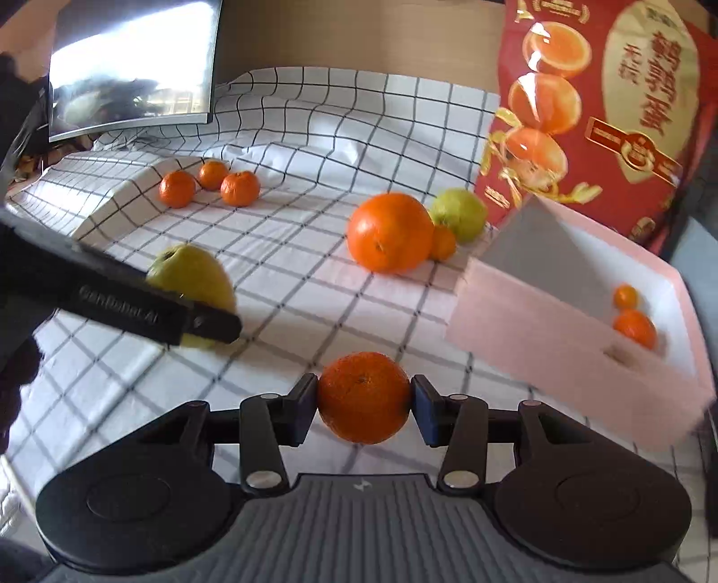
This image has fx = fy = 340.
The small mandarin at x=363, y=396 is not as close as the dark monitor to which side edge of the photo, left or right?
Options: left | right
left
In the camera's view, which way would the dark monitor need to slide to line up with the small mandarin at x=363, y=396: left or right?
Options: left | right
right
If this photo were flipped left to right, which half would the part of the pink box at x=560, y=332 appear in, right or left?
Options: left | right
left
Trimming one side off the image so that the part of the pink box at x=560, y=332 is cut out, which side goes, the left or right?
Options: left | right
right
